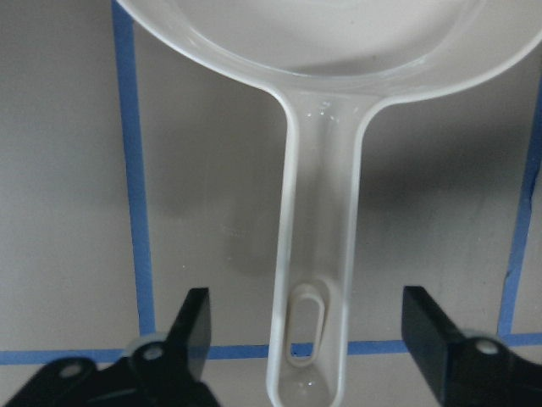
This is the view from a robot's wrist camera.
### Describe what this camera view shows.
A pale, rounded, pan-like object with a long handle lies on a grey surface marked with blue lines. The handle points toward the bottom of the view and has a hole near its end. Two dark gripper fingers show at the lower left and lower right.

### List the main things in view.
pan-like object with a handle, blue lines, grey surface, gripper fingers

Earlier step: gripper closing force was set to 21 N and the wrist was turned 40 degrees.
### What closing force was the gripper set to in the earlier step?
21 N

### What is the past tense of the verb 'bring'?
brought

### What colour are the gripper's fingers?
black

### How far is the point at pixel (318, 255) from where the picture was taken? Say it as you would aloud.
twenty centimetres

